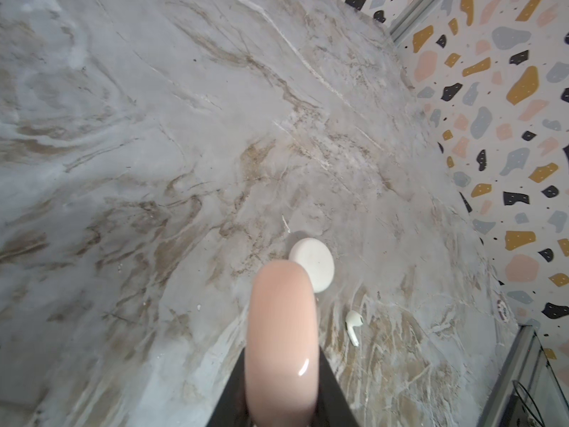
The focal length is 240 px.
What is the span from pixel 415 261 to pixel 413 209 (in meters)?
0.088

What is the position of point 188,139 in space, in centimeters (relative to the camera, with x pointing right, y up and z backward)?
(-8.7, 6.1, -21.7)

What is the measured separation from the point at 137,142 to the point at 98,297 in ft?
0.366

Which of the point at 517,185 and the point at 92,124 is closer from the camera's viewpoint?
the point at 92,124

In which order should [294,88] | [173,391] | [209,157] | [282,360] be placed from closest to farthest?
[282,360], [173,391], [209,157], [294,88]

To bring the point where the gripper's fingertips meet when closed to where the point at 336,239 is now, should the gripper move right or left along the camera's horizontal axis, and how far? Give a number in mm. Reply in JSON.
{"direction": "right", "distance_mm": 64}

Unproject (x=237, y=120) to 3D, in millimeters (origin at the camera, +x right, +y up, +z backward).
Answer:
(-50, 90, -255)

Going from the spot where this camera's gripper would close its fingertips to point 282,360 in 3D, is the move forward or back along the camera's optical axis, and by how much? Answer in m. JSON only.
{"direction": "back", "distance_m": 0.034}

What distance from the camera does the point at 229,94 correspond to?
261 mm

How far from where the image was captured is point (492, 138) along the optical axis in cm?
55.1

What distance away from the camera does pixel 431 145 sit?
1.768 ft

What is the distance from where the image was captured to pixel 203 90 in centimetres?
24.4

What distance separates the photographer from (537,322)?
0.529 m

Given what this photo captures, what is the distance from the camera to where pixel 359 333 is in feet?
0.829

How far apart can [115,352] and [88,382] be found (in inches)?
0.69

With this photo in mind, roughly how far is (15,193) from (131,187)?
0.198 ft

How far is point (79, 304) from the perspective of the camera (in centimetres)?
14.0

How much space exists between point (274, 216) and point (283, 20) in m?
0.296

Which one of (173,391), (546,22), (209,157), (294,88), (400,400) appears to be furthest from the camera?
(546,22)

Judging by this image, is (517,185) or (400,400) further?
(517,185)

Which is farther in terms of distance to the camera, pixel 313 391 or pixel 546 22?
pixel 546 22

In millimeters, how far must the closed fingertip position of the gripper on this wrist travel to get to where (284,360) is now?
40

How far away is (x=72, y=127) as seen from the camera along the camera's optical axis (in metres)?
0.170

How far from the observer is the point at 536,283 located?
52.5 centimetres

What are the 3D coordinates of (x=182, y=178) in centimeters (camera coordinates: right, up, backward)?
(-8.6, 2.7, -20.1)

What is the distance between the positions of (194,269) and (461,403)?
1.262 feet

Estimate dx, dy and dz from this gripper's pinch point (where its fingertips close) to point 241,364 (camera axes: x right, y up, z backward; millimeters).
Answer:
(-12, 6, 11)
